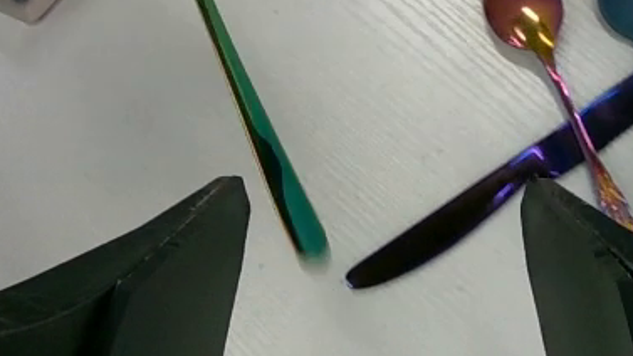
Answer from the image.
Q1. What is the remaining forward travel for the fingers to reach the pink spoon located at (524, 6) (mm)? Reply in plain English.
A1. The gripper's remaining advance to be level with the pink spoon located at (524, 6) is 148mm.

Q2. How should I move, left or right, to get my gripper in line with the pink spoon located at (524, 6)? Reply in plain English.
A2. Horizontally, the pink spoon located at (524, 6) is offset from the gripper to the right.

